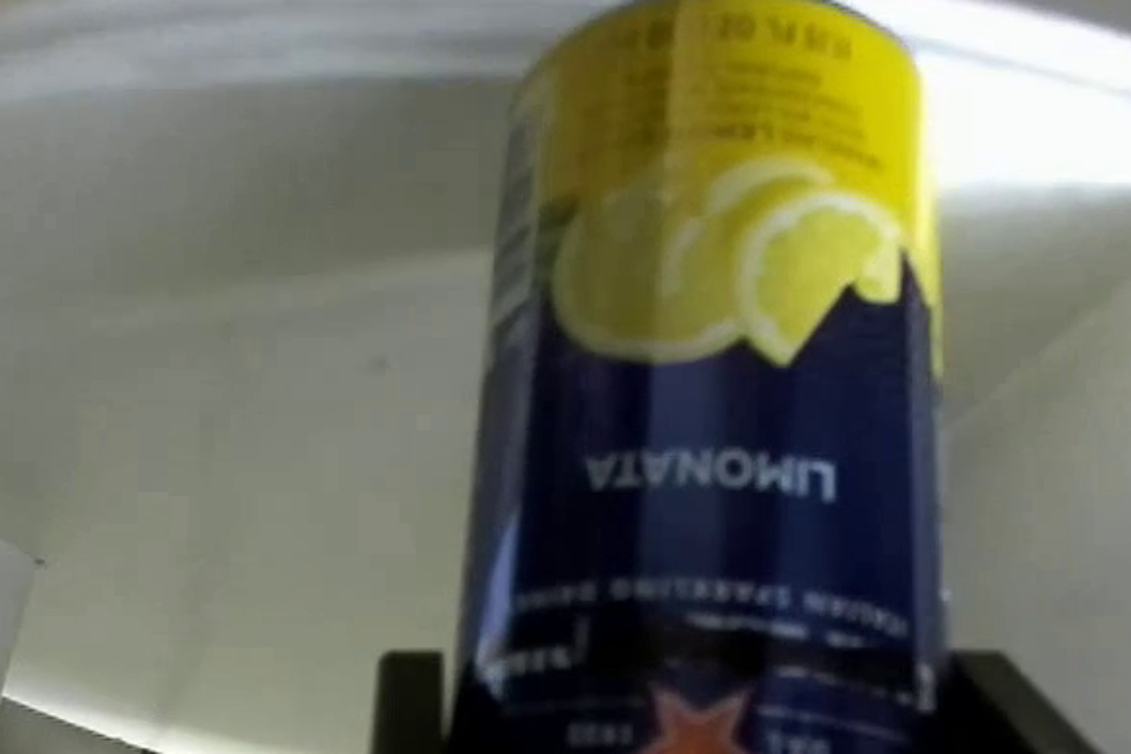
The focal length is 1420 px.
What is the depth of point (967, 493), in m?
0.259
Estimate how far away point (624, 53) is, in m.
0.170
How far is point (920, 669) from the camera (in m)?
0.147
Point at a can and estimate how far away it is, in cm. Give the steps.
Position in the image: (715, 396)
Opposite edges: (469, 523), (938, 513)
Span in the image = √((938 − 469)² + (523 − 513)²) = 469 px
Real span ≈ 5.1 cm
Depth = focal length × real span ÷ span in the image = 1420 × 5.1 ÷ 469 = 15.4 cm
